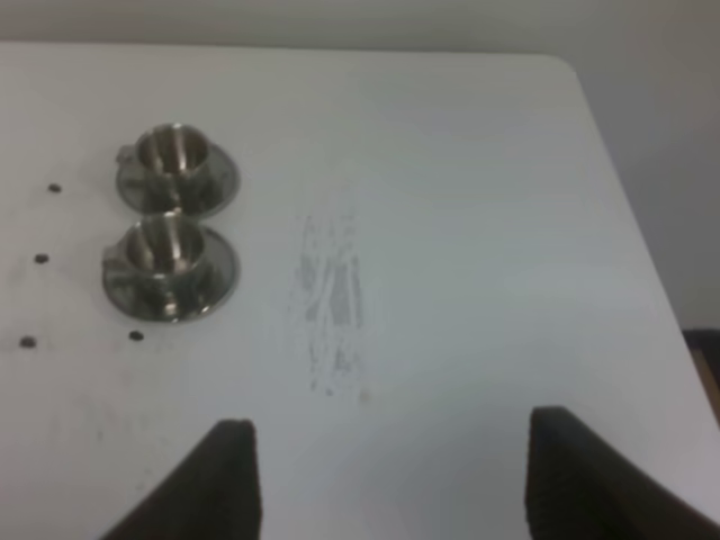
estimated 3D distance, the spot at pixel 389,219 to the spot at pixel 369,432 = 19 centimetres.
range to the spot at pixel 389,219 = 58 centimetres.
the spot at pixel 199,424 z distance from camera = 45 centimetres.
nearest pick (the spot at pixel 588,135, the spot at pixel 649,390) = The spot at pixel 649,390.
